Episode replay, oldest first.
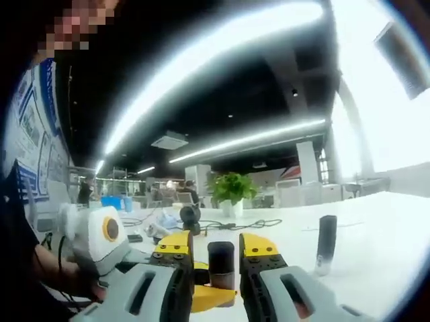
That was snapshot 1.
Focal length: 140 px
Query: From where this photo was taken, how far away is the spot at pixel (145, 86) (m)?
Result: The camera is 1.89m from the spot at pixel (145, 86).
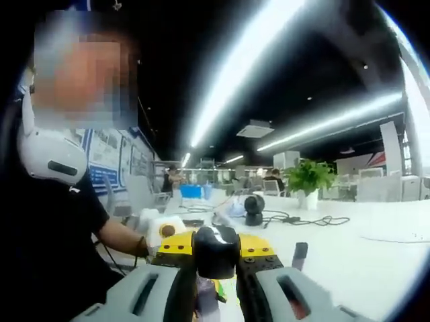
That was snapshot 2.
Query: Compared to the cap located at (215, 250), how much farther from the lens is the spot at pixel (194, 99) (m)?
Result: Around 2.61m, I think.
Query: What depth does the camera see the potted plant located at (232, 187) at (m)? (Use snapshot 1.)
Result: Roughly 0.90m.
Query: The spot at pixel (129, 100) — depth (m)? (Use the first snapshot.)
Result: It's roughly 2.09m from the lens.
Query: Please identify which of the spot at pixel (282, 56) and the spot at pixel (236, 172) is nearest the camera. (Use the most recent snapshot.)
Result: It's the spot at pixel (282, 56).
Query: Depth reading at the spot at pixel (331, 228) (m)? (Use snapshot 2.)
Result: Roughly 0.38m.
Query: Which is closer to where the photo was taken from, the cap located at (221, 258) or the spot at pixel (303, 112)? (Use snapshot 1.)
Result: the cap located at (221, 258)
